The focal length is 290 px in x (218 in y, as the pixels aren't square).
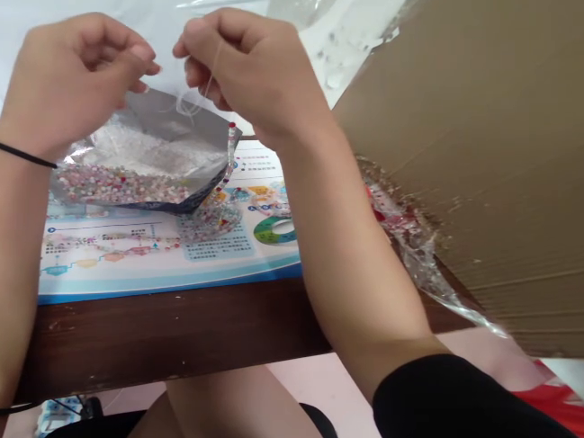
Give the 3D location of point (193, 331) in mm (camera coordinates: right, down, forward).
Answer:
(-88, 142, 257)

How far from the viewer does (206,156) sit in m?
0.356

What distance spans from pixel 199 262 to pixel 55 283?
0.496 ft

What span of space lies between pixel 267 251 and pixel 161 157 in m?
0.210

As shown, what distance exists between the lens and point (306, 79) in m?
0.180

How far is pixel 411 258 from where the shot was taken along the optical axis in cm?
42.0

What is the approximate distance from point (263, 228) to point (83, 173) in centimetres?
24.5

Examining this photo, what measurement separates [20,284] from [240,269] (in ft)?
0.693

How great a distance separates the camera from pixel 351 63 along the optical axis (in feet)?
1.355

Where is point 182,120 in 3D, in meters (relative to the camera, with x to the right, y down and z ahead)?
(-0.126, -0.162, 0.331)

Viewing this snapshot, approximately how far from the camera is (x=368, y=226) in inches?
9.17

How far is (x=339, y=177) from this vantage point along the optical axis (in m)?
0.207

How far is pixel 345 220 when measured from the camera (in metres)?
0.224

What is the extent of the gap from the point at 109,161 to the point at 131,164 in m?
0.031

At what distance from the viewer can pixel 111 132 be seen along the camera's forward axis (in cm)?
32.4

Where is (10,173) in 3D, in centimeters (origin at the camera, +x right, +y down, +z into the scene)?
(-14.6, -3.4, 11.4)

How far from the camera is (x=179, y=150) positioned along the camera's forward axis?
346 mm
